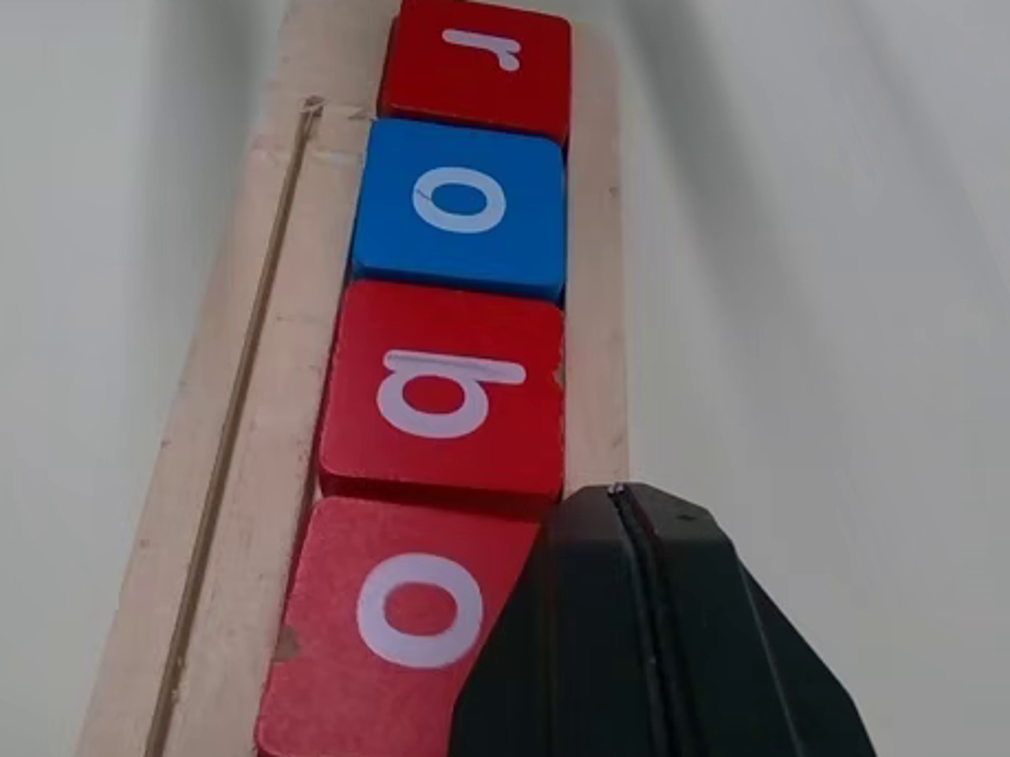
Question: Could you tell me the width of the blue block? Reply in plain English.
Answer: A grasp on the blue block requires a jaw opening of about 3.1 centimeters.

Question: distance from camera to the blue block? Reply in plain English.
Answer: From where the picture was taken, the blue block is about 13.1 centimeters away.

